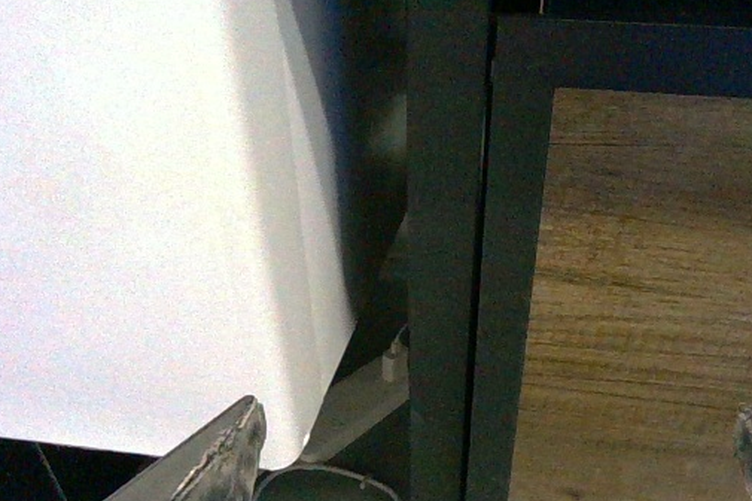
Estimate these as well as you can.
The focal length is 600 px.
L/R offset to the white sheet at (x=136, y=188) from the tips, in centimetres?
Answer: left by 13.6cm
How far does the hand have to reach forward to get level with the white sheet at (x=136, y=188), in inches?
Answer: 6.1in
